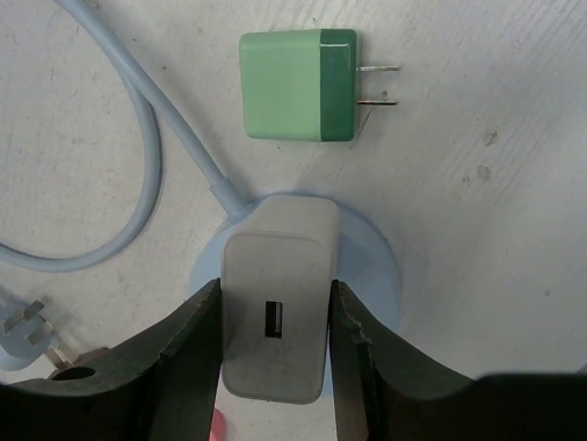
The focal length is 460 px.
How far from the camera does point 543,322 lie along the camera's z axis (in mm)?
218

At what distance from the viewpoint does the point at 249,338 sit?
0.435 feet

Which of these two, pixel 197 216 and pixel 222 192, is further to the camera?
pixel 197 216

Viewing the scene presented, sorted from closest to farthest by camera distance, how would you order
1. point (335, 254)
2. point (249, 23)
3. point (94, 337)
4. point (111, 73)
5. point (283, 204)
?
1. point (335, 254)
2. point (283, 204)
3. point (249, 23)
4. point (111, 73)
5. point (94, 337)

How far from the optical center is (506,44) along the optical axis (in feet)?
0.585

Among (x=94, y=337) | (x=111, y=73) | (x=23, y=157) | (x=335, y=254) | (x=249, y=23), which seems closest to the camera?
(x=335, y=254)

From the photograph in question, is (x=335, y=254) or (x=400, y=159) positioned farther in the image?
(x=400, y=159)

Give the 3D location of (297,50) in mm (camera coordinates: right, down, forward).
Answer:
(2, -62, 169)

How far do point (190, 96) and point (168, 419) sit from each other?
0.535 feet

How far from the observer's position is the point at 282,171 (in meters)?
0.216

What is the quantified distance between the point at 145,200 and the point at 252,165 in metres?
0.060

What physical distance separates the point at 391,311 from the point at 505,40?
119 millimetres

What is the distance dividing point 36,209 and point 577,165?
269 mm

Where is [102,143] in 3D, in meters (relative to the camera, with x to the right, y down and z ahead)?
(-0.095, -0.038, 0.228)

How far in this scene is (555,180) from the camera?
0.193m

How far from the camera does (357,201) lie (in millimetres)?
214

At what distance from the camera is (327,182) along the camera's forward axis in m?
0.213

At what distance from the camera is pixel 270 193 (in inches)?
8.71

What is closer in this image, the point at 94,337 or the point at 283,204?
the point at 283,204

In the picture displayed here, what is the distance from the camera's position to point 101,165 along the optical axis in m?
0.233

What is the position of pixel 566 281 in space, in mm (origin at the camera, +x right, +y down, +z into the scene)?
(128, 29, 209)

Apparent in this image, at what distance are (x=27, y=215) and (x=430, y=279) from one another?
0.727ft

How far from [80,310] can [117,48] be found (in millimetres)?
158
